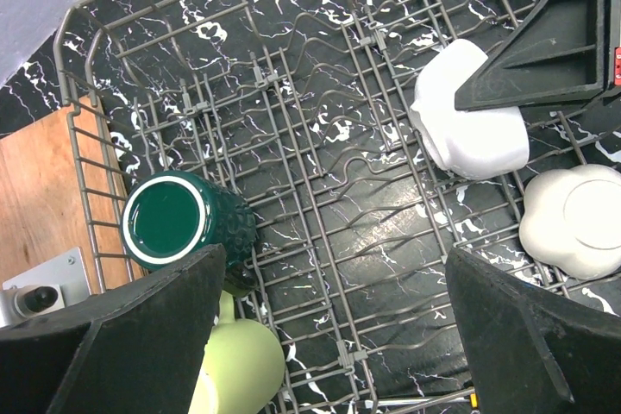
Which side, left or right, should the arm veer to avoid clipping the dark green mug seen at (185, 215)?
right
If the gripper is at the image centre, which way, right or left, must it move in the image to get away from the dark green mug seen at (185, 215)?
right
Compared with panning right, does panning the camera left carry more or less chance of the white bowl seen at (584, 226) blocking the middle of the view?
less
